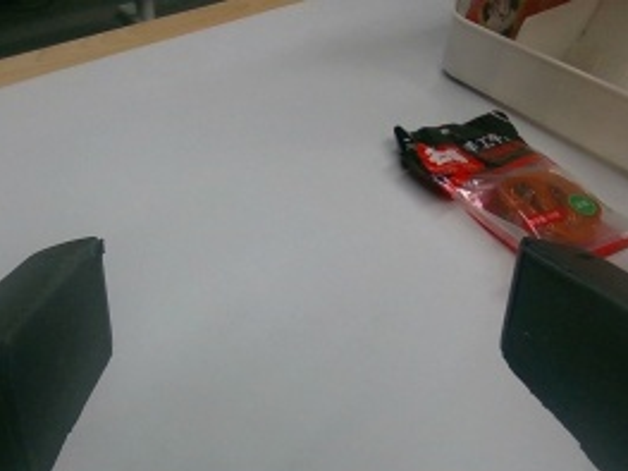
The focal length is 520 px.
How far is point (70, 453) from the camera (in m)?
0.21
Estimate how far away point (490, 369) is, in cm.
25.2
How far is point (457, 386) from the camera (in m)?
0.24
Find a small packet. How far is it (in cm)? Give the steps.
Pixel: (473, 161)
Edge pixels: (429, 126), (609, 253)
Size in the image = √((609 - 429)² + (253 - 126)²) = 220 px
True size ≈ 14.5 cm
Distance = focal length · true size / size in the image = 520 · 14.5 / 220 = 34.3 cm
